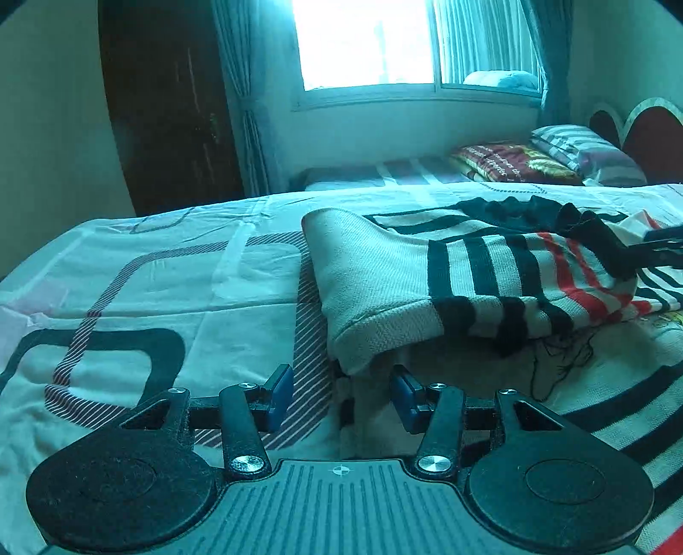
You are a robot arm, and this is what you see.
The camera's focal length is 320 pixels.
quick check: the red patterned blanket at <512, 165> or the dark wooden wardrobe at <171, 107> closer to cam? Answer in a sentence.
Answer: Of the dark wooden wardrobe at <171, 107> and the red patterned blanket at <512, 165>, the one nearer the lens is the red patterned blanket.
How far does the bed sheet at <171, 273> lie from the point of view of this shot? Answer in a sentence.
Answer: Measured from the camera, the bed sheet at <171, 273> is 0.31 meters away.
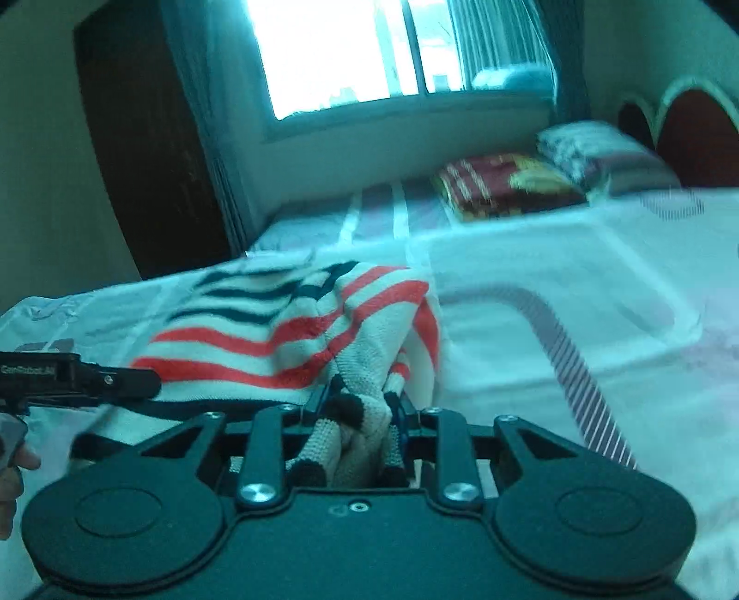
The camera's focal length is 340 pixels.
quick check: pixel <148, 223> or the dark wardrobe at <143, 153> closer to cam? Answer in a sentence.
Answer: Of the dark wardrobe at <143, 153> and pixel <148, 223>, the one nearer the lens is the dark wardrobe at <143, 153>.
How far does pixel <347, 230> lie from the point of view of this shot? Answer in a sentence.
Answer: Measured from the camera, pixel <347, 230> is 1.31 meters away.
